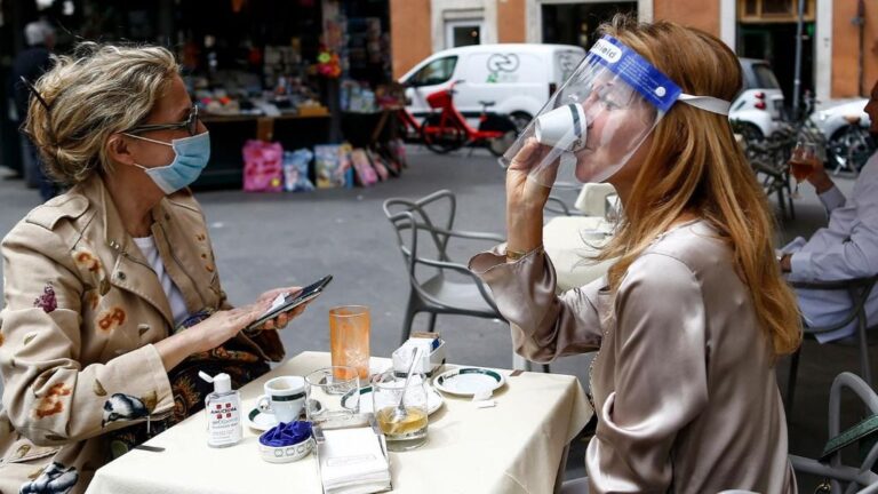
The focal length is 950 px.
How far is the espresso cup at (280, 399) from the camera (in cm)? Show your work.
Opposite edges: (258, 405), (305, 405)
True size ≈ 9.9 cm
Apparent size = 305 − 258 = 47 px
Distance from the camera = focal length × true size ÷ apparent size = 950 × 9.9 ÷ 47 = 200.1 cm
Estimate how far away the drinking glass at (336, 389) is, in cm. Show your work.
Opposite edges: (328, 366), (328, 428)
True size ≈ 14.0 cm
Apparent size = 428 − 366 = 62 px
Distance from the camera = focal length × true size ÷ apparent size = 950 × 14.0 ÷ 62 = 214.5 cm
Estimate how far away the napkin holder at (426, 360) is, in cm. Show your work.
Opposite edges: (391, 357), (445, 357)
True size ≈ 13.3 cm
Apparent size = 445 − 391 = 54 px
Distance from the camera = focal length × true size ÷ apparent size = 950 × 13.3 ÷ 54 = 234.0 cm
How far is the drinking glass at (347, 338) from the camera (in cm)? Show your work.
Opposite edges: (361, 305), (360, 379)
True size ≈ 18.1 cm
Apparent size = √((361 − 360)² + (379 − 305)²) = 74 px
Distance from the camera = focal length × true size ÷ apparent size = 950 × 18.1 ÷ 74 = 232.4 cm
